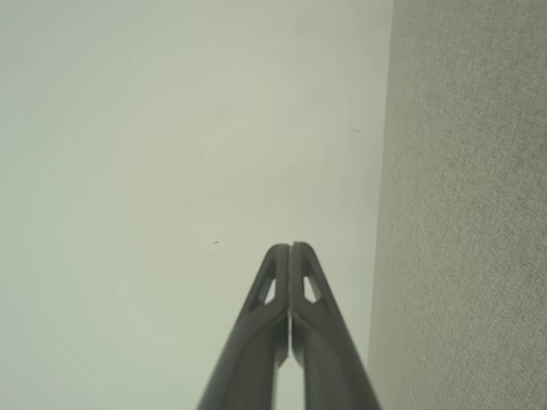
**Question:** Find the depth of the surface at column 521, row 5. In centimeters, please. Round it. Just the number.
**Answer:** 18

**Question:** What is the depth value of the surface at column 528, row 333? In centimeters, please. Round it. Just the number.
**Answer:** 17

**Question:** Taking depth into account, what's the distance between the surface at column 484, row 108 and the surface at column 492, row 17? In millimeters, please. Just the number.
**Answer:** 47

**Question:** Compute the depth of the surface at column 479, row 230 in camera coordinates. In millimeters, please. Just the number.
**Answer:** 217

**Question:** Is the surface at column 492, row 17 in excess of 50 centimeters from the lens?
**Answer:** No

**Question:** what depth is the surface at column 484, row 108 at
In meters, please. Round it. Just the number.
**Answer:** 0.21

